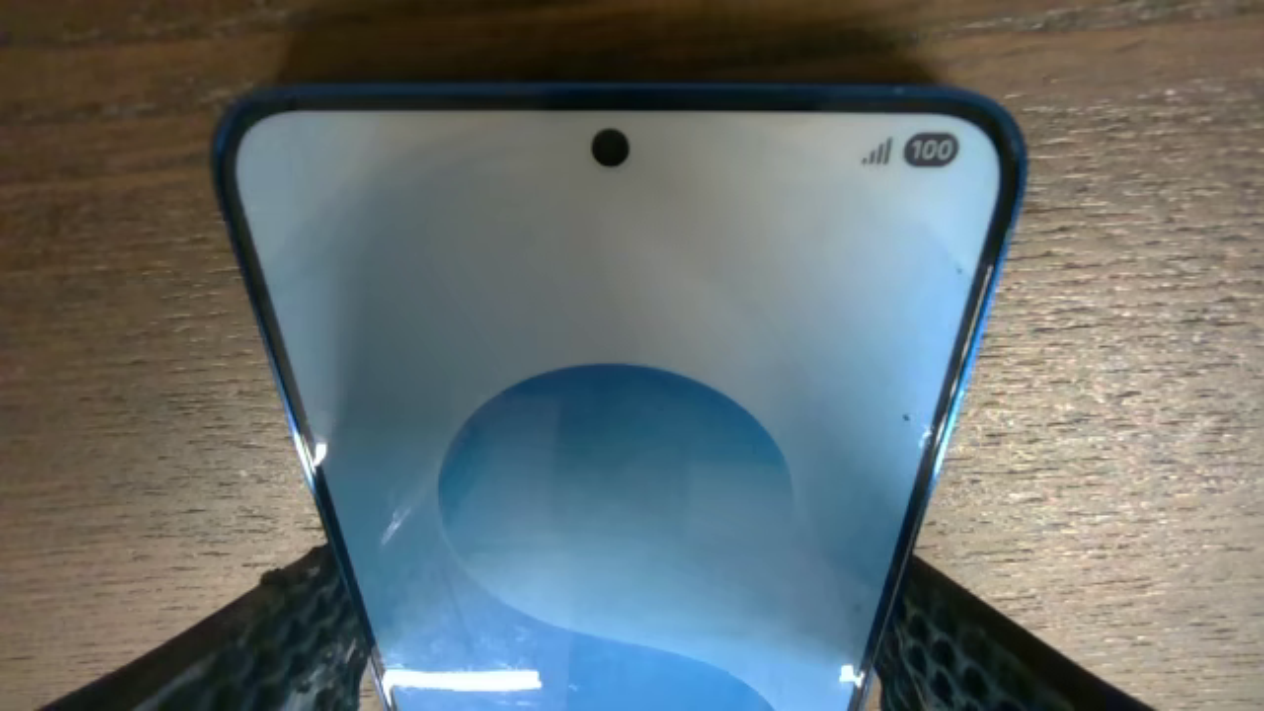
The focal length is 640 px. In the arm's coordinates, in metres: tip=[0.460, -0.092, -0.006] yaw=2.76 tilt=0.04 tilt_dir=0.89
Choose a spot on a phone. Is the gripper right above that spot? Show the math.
Phone: pixel (621, 295)
Where the gripper would land: (626, 583)
Offset right in the picture ≈ 0.000 m
Offset up in the picture ≈ 0.051 m
Picture right, in the arm's axes = (cos(yaw), sin(yaw)) = (cos(2.76), sin(2.76)) = (-0.928, 0.372)
Picture up, in the arm's axes = (-sin(yaw), cos(yaw)) = (-0.372, -0.928)
Move = offset right × picture right + offset up × picture up = 0.000 × (-0.928, 0.372) + 0.051 × (-0.372, -0.928) = (-0.019, -0.047) m
Target = tip + move = (0.460, -0.092) + (-0.019, -0.047) = (0.441, -0.139) m
Length of the move = √((-0.019)² + (-0.047)²) = 0.051 m
Lined up (within 0.02 m)? 0.051 ≥ 0.02, so no
